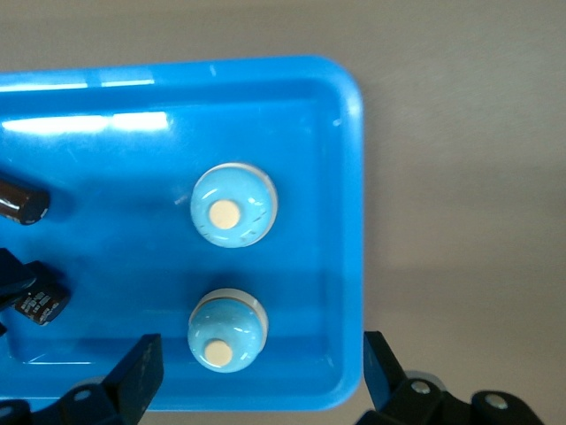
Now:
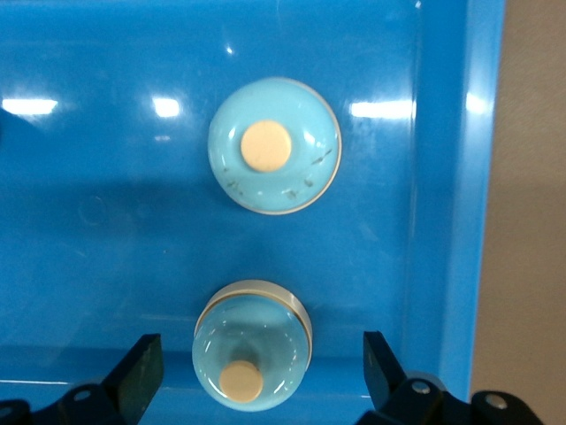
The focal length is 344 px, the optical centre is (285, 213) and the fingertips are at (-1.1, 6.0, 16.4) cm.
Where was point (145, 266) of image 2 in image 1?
[152, 280]
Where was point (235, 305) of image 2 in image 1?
[214, 306]
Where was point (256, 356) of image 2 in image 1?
[227, 337]
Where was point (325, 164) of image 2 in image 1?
[263, 220]
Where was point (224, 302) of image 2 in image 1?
[207, 303]
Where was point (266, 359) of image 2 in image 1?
[234, 339]
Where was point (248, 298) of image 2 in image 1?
[222, 301]
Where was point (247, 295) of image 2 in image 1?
[222, 299]
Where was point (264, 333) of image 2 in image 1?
[233, 323]
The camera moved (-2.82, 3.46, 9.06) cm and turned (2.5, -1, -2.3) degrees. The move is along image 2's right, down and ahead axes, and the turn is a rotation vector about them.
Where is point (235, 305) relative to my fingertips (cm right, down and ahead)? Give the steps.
In image 1: (214, 306)
Lens distortion: small
Corrected for the turn = (214, 306) rotated by (-2.5, 1, 2.3) degrees = (215, 319)
Parallax in x = 215 - 235 = -20 px
Pixels from centre = 215 - 285 = -70 px
Depth = (focal length × move right - pixels from centre × move ahead) / parallax = (344 × (-2.82) - (-70) × 9.06) / (-20) = (-970.08 - (-634.2)) / (-20) = -335.88 / (-20) = 16.8 cm
Right of the camera = (x - centre x) × depth / focal length = (235 - 285) × 16.8 / 344 = -2.4 cm
Down from the camera = (y - centre y) × depth / focal length = (305 - 213) × 16.8 / 344 = 4.5 cm
From the fingertips = (right, down, depth) - fingertips = (-2.4, 4.5, 16.8) - (-1.1, 6.0, 16.4) = (-1.3, -1.5, 0.4) cm
Between the fingers? maybe
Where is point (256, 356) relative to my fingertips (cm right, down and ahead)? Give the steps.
In image 1: (227, 337)
Lens distortion: small
Corrected for the turn = (227, 337) rotated by (-2.5, 1, 2.3) degrees = (227, 351)
Parallax in x = 227 - 256 = -29 px
Pixels from centre = 227 - 285 = -58 px
Depth = (focal length × move right - pixels from centre × move ahead) / parallax = (344 × (-2.82) - (-58) × 9.06) / (-29) = (-970.08 - (-525.48)) / (-29) = -444.6 / (-29) = 15.3 cm
Right of the camera = (x - centre x) × depth / focal length = (256 - 285) × 15.3 / 344 = -1.3 cm
Down from the camera = (y - centre y) × depth / focal length = (356 - 213) × 15.3 / 344 = 6.4 cm
From the fingertips = (right, down, depth) - fingertips = (-1.3, 6.4, 15.3) - (-1.1, 6.0, 16.4) = (-0.2, 0.4, -1.1) cm
Between the fingers? yes
